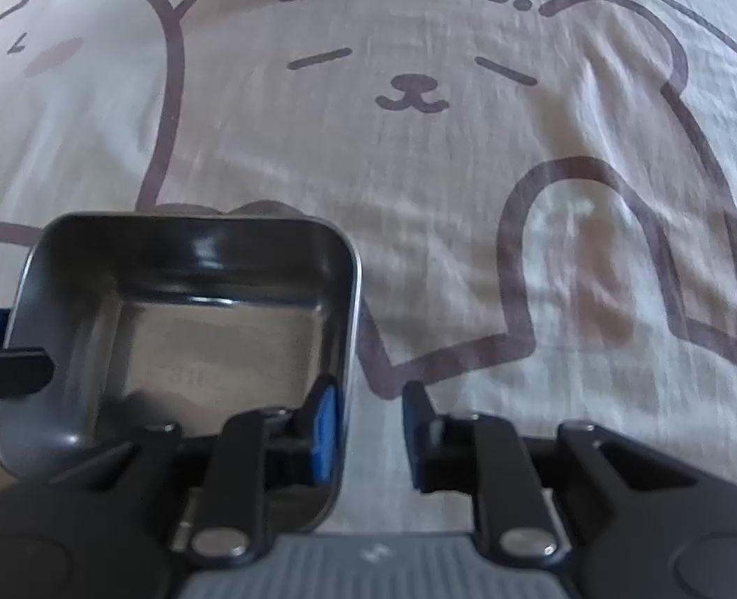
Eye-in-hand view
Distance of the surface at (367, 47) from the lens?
263 mm
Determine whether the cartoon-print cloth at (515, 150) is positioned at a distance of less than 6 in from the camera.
no
